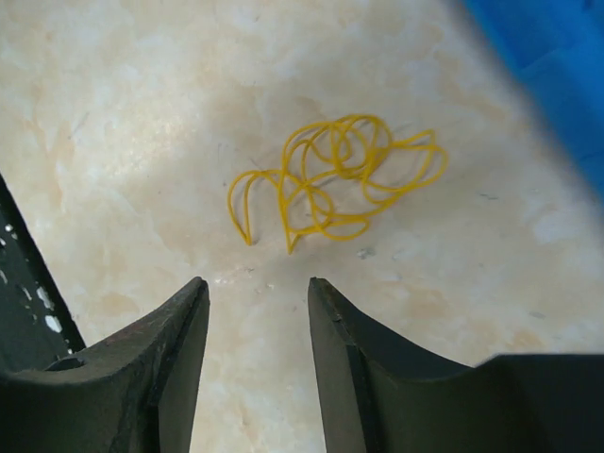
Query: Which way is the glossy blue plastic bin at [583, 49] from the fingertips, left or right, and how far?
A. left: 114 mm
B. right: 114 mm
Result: B
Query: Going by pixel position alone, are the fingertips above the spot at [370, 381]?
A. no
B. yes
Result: B
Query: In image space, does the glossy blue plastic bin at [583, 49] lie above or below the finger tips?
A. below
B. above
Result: B
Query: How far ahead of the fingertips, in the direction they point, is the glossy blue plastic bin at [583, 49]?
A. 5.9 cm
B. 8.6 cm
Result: A
